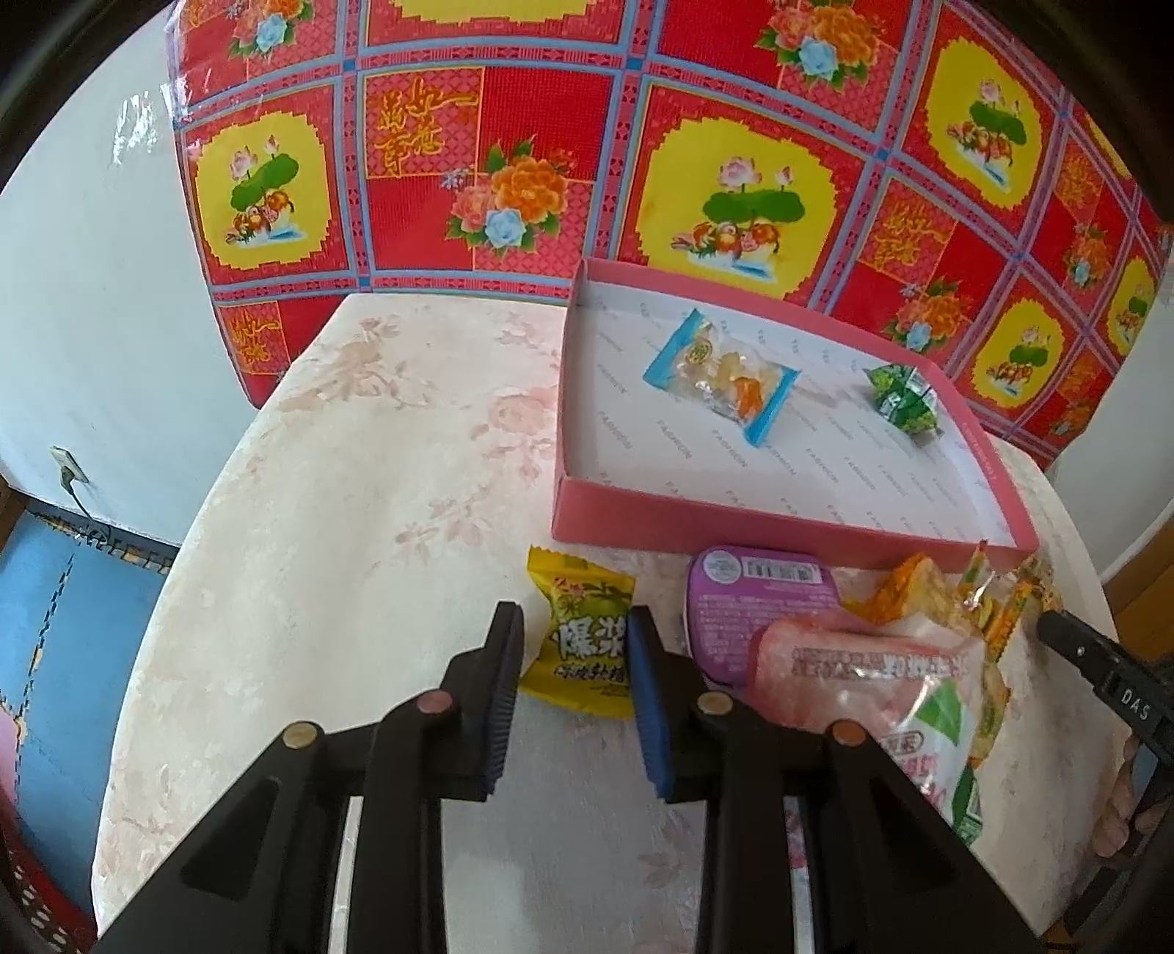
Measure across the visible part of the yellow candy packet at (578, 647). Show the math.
Actual size: about 4.3 cm
Opposite edges: (576, 711), (582, 558)
Apparent size = sqrt((582 - 576)^2 + (711 - 558)^2) = 153 px
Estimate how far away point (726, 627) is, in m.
0.12
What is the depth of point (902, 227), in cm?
18.2
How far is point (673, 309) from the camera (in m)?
0.25
